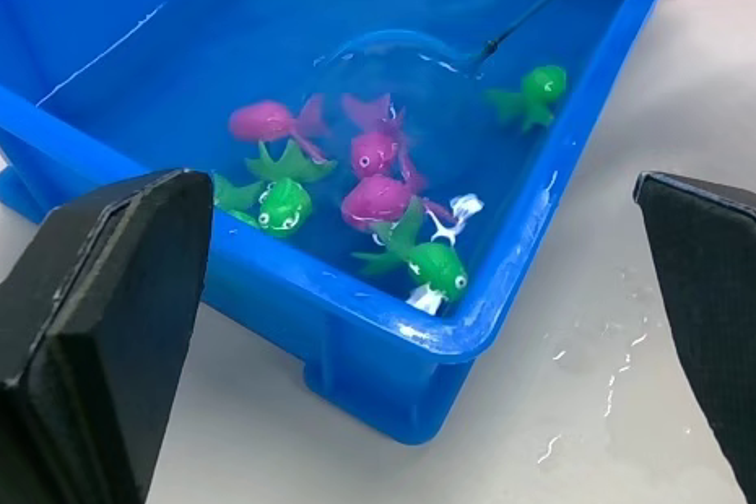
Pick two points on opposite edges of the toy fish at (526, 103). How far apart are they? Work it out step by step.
True size ~ 2.9 cm
Edge pixels: (499, 116), (564, 86)
Size in pixels = sqrt((564 - 499)**2 + (116 - 86)**2) = 72 px
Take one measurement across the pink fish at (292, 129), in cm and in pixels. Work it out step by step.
True size ~ 3.7 cm
Edge pixels: (230, 129), (327, 129)
Size in pixels = 327 - 230 = 97 px
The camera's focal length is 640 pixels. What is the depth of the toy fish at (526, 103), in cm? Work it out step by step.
Distance = focal length * true size / size in pixels = 640 * 2.9 / 72 = 25.8 cm
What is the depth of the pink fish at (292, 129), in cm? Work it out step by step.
Distance = focal length * true size / size in pixels = 640 * 3.7 / 97 = 24.4 cm
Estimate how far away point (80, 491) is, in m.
0.062
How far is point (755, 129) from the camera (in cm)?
32.5
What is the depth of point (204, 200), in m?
0.094
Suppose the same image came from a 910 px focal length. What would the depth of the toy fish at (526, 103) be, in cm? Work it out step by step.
Distance = focal length * true size / size in pixels = 910 * 2.9 / 72 = 36.7 cm
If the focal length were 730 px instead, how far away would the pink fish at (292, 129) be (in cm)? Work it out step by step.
Distance = focal length * true size / size in pixels = 730 * 3.7 / 97 = 27.8 cm
